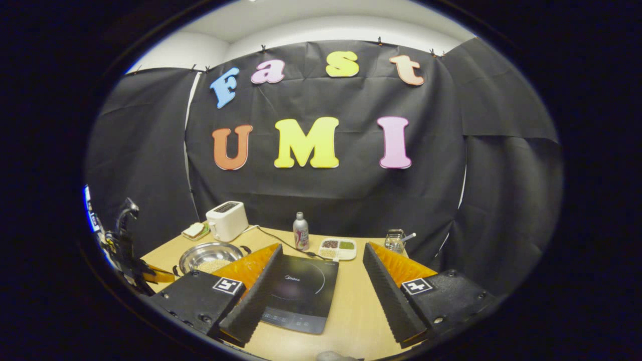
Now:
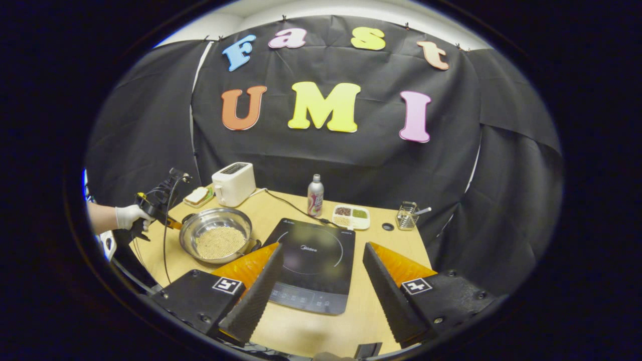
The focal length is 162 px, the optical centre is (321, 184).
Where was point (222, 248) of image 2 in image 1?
hidden
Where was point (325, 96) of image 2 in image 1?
[306, 133]
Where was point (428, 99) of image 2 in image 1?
[405, 122]
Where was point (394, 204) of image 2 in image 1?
[382, 233]
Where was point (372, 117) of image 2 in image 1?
[352, 149]
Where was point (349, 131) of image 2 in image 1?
[331, 166]
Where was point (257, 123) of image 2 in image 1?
[246, 162]
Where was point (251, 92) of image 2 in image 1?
[239, 131]
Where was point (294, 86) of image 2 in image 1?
[277, 124]
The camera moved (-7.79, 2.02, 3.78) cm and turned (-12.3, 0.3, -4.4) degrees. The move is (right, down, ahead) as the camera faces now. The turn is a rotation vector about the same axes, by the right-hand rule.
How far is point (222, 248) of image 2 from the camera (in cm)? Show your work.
Match in image 1: hidden, so can't triangulate
Estimated depth ≈ 41.3 cm
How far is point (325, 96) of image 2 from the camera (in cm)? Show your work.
Match in image 1: (306, 133)
Lens distortion: too large to triangulate
Estimated depth ≈ 71.5 cm
